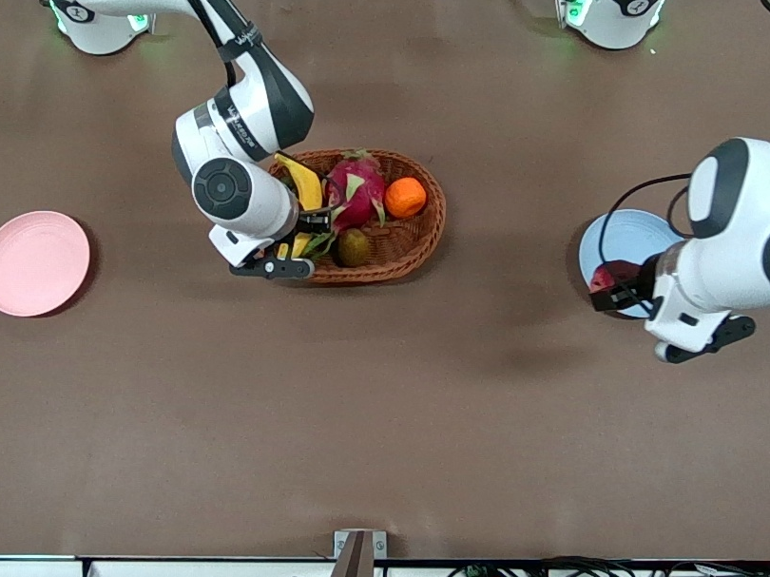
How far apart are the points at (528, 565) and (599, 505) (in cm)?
14.5
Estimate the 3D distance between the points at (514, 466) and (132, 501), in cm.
61.0
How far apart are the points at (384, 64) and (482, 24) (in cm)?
23.1
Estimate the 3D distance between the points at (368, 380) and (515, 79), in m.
0.666
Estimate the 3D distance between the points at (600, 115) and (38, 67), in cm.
113.1
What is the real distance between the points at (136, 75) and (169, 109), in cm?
11.4
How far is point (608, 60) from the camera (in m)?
1.270
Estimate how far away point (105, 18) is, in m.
1.232
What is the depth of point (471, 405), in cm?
102.9
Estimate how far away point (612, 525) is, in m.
0.966
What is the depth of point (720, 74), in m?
1.254
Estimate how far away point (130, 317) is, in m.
1.099
